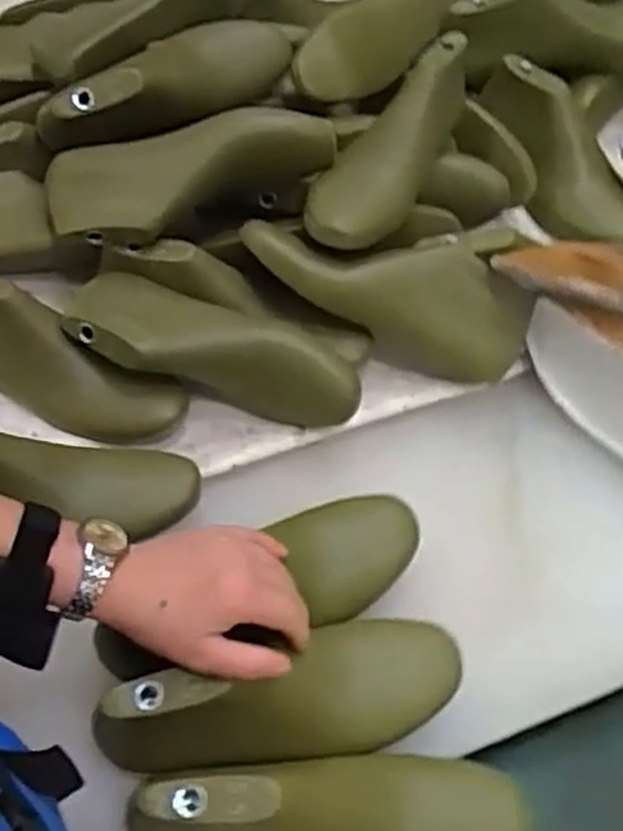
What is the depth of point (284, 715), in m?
0.498
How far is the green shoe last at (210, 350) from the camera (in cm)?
66.4
